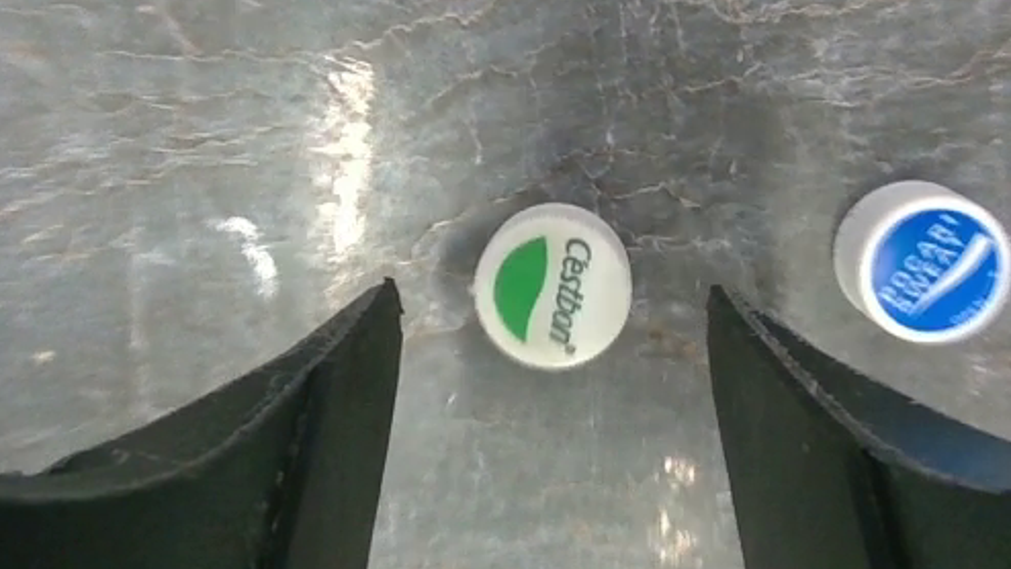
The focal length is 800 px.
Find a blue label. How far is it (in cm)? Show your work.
Location: (940, 256)
Opposite edges: (875, 266), (999, 276)
Size in the image = √((999 − 875)² + (276 − 266)²) = 124 px
Real size ≈ 2.3 cm
Depth = focal length × real size / size in the image = 800 × 2.3 / 124 = 14.8 cm
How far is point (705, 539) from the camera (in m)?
0.178
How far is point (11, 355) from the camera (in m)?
0.180
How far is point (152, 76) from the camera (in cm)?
16.9
